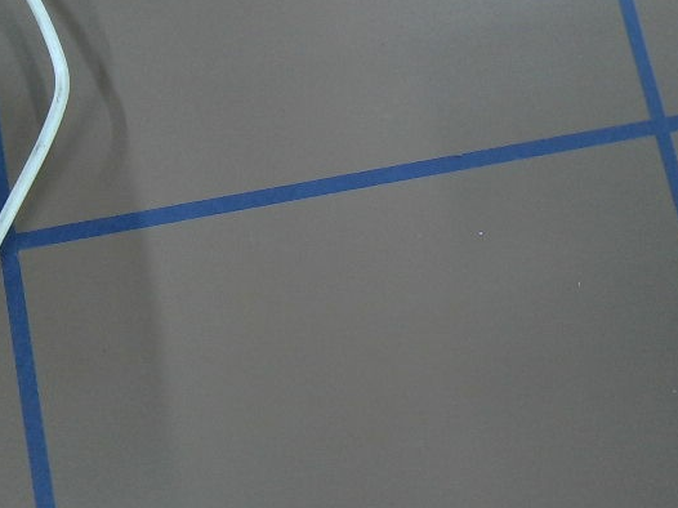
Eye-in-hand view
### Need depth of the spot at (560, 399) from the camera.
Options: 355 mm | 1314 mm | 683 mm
355 mm

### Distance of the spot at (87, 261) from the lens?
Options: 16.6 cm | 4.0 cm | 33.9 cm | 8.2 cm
33.9 cm

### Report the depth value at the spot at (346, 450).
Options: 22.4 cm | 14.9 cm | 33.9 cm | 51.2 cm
33.9 cm

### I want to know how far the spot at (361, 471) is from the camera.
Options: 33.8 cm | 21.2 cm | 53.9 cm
33.8 cm

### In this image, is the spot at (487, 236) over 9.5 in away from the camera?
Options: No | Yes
Yes

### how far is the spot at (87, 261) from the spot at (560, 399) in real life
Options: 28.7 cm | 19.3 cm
28.7 cm

